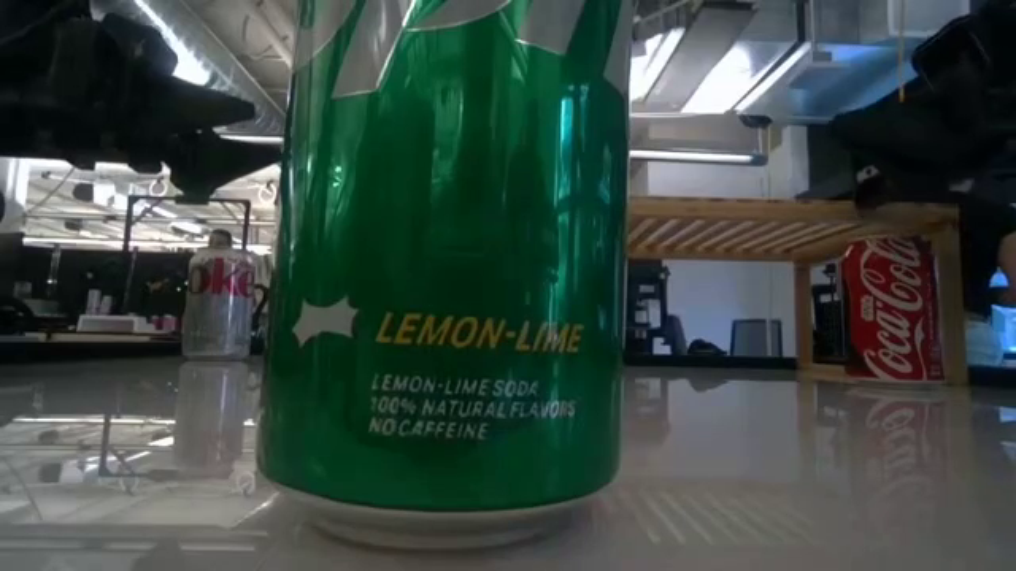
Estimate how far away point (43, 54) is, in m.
0.385
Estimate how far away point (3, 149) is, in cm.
37.6
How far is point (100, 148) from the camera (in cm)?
37.9
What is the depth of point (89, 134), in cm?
37.2
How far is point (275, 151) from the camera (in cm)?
44.6
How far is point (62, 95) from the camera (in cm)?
30.6
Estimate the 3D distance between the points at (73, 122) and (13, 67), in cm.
7.3
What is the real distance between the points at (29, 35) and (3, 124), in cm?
7.1
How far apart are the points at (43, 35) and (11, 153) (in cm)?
9.1
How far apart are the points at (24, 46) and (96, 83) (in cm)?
10.6
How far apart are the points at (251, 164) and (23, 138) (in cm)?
14.7
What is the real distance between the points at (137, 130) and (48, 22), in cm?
14.2
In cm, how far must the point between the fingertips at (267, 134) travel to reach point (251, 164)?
4.4
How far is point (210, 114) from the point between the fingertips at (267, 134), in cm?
5.2
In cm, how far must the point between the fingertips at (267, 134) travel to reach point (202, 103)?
5.5
